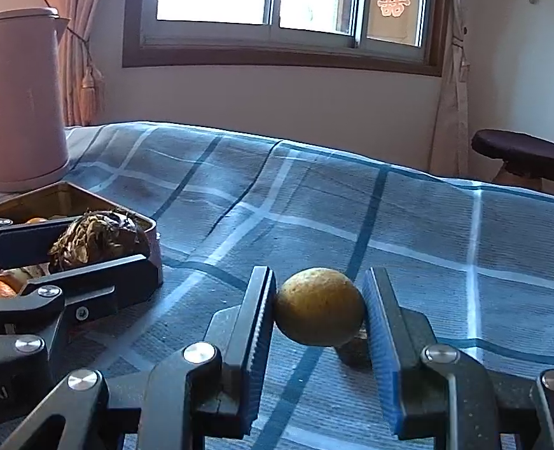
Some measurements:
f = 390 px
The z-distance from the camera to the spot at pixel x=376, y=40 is 180.6 centimeters.
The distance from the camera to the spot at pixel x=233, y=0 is 132.2 centimeters.
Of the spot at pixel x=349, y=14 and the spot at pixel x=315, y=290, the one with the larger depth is the spot at pixel x=349, y=14.
